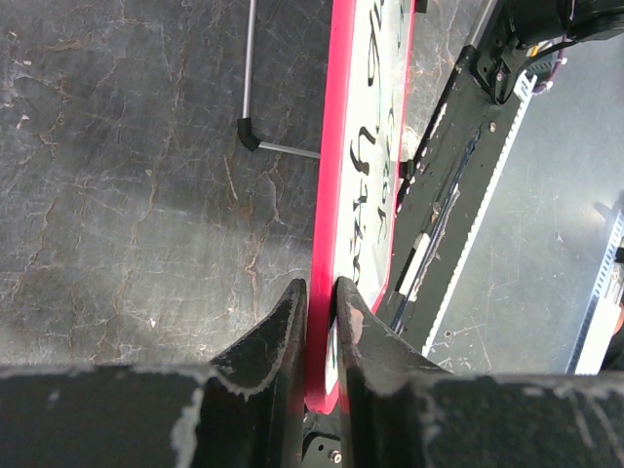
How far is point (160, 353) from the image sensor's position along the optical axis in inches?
12.18

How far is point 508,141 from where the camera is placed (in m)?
0.511

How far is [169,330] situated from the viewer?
1.021ft

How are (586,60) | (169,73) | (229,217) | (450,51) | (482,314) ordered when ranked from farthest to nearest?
(586,60) > (482,314) > (450,51) > (229,217) > (169,73)

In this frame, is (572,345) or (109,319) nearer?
(109,319)

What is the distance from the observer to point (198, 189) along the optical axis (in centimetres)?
31.2

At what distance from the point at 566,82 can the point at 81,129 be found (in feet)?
1.988

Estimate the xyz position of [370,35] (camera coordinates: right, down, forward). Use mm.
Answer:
(21, -71, 150)

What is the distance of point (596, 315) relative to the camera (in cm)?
68.9

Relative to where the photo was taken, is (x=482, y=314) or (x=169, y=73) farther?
(x=482, y=314)

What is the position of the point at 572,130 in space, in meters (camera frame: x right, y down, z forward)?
(0.379, -0.151, 0.596)

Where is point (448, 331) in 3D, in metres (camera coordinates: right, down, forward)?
(0.159, 0.114, 0.484)

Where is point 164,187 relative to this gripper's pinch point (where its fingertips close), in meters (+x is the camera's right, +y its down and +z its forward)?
(-0.107, -0.052, 0.150)

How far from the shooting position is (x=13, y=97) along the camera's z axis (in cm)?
24.8

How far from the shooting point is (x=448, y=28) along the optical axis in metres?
0.437

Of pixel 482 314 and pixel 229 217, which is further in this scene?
pixel 482 314

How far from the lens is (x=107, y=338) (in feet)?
0.949

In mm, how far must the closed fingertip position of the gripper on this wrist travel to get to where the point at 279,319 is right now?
46

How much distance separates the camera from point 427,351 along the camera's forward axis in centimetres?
46.8

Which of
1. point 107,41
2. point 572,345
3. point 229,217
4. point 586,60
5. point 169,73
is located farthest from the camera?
point 572,345

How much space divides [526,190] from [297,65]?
366mm

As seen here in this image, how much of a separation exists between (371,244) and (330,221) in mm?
85

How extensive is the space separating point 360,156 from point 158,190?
19.1cm

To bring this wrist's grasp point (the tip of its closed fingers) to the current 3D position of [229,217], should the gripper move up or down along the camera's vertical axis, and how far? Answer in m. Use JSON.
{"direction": "up", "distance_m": 0.031}

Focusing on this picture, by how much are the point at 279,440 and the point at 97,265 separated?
259 millimetres

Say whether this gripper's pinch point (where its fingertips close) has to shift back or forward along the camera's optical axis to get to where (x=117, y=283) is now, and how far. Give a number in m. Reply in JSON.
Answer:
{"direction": "forward", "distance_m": 0.140}

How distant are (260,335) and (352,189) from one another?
0.219 feet
